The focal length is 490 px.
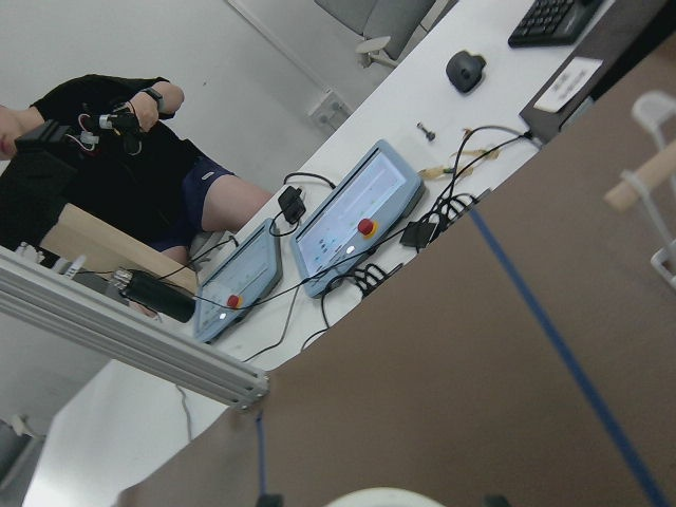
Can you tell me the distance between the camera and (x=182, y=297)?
51.75 inches

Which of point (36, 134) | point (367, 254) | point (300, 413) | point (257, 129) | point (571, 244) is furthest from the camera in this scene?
point (257, 129)

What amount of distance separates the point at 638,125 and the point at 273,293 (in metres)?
0.76

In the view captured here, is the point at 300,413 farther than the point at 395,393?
Yes

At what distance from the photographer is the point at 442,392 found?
502mm

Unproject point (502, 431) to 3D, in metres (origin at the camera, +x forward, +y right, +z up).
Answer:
(0.435, 0.145, -0.160)

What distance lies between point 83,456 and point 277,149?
67.11 inches

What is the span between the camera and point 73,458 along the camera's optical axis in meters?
1.39

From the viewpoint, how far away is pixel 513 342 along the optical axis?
47.3 centimetres

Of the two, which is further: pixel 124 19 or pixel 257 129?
pixel 257 129

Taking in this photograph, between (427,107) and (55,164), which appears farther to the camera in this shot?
(55,164)

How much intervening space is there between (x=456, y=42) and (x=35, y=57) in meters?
1.94

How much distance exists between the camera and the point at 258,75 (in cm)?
234.2

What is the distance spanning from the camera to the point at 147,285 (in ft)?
4.13

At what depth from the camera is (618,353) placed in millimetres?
399

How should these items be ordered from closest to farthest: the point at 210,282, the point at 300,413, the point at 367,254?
the point at 300,413 < the point at 367,254 < the point at 210,282

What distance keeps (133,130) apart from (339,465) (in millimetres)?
999

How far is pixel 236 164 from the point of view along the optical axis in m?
2.58

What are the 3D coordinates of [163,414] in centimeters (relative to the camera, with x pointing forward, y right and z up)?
(114.4, -41.2, -38.1)

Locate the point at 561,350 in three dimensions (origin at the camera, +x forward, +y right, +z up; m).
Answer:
(0.436, 0.198, -0.088)

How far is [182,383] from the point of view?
0.66m

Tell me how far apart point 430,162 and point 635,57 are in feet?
1.17

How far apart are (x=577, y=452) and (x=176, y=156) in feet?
5.00
